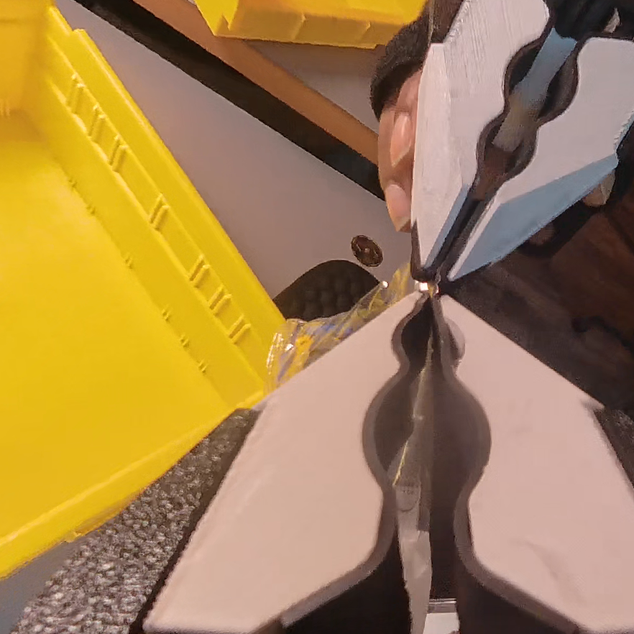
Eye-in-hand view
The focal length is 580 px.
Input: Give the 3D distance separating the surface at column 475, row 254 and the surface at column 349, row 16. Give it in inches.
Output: 18.5 inches or so.
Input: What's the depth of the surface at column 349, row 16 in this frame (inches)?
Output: Close to 21.3 inches.
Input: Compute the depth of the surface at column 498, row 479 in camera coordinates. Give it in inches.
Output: The depth is 3.1 inches.
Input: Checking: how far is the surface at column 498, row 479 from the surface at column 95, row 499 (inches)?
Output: Best guess: 11.9 inches.
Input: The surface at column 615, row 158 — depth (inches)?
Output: Looks like 6.0 inches.
